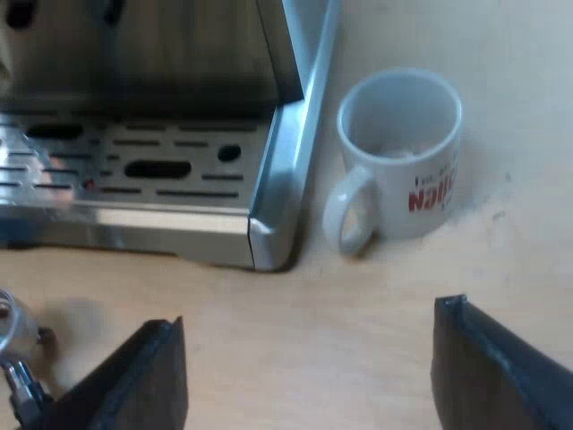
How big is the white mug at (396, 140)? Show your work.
Actual span ≈ 12.5 cm
Edge pixels: (384, 237), (406, 68)
Span in pixels = √((406 − 384)² + (237 − 68)²) = 170 px
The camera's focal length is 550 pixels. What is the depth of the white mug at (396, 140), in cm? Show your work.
Distance from the camera = focal length × actual span ÷ span in pixels = 550 × 12.5 ÷ 170 = 40.4 cm
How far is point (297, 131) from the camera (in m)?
0.43
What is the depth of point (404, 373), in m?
0.37
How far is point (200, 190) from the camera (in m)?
0.41
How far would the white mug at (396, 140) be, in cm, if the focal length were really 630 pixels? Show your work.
Distance from the camera = focal length × actual span ÷ span in pixels = 630 × 12.5 ÷ 170 = 46.3 cm
